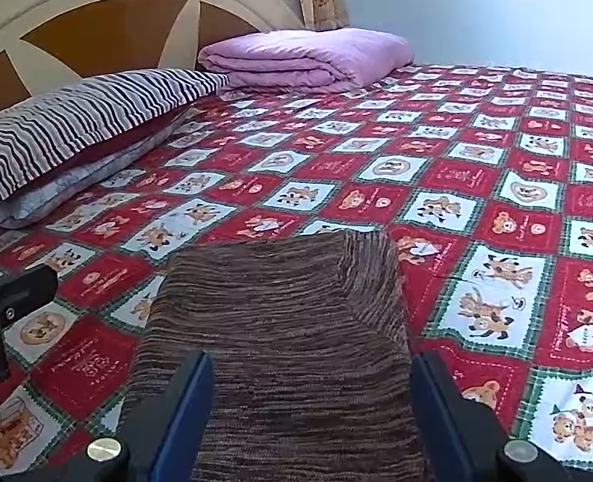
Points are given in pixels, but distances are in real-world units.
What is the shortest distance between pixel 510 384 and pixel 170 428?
0.270m

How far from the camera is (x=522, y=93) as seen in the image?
0.964 meters

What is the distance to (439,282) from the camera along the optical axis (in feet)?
1.309

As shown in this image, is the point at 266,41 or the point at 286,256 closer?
the point at 286,256

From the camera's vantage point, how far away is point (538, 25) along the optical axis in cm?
176.3

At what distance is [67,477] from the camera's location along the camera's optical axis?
0.068 metres

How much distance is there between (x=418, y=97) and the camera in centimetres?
100.2

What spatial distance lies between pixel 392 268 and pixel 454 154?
0.349m

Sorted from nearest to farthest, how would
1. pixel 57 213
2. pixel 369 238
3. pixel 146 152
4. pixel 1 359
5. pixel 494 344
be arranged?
pixel 1 359 → pixel 494 344 → pixel 369 238 → pixel 57 213 → pixel 146 152

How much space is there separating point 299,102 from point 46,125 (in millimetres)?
618

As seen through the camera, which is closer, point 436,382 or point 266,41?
point 436,382

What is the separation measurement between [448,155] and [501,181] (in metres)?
0.103

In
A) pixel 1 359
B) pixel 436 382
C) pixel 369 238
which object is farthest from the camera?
pixel 369 238

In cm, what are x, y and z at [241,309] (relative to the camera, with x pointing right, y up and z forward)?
(-4.3, -5.3, 35.4)

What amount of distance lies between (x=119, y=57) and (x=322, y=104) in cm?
59.7

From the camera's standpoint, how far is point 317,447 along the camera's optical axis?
0.248 metres

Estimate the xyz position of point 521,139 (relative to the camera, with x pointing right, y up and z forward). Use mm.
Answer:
(373, 169, 686)

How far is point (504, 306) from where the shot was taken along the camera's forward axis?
0.357 metres

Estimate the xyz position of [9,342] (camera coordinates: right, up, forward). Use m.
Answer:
(-0.288, -0.101, 0.388)

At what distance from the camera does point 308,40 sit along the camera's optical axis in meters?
1.194

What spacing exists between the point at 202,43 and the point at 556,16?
1.595 metres

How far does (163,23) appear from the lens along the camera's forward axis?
122.8cm

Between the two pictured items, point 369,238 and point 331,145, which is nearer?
point 369,238
